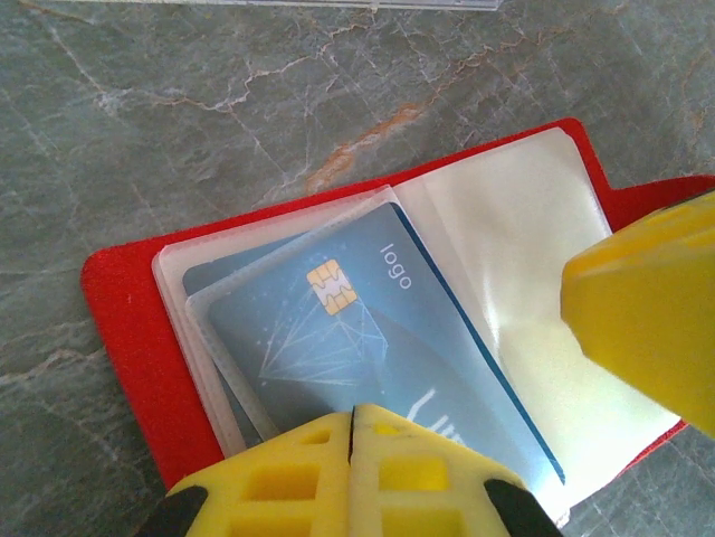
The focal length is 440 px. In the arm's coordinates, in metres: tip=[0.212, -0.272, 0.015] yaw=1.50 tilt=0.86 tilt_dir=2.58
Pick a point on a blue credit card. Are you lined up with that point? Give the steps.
Blue credit card: at (353, 321)
Spot straight below the gripper: (335, 429)
Gap right in the picture ~ -0.001 m
Gap up in the picture ~ 0.024 m
Picture right, in the arm's axes = (cos(yaw), sin(yaw)) = (cos(1.50), sin(1.50)) = (0.071, 0.997)
Picture up, in the arm's axes = (-sin(yaw), cos(yaw)) = (-0.997, 0.071)
Move = gap right * picture right + gap up * picture up = -0.001 * (0.071, 0.997) + 0.024 * (-0.997, 0.071) = (-0.024, 0.001) m
Target = tip + move = (0.212, -0.272) + (-0.024, 0.001) = (0.188, -0.271) m
Length of the move = sqrt((-0.024)**2 + 0.001**2) = 0.024 m
Lined up (within 0.02 m)? 0.024 >= 0.02, so no
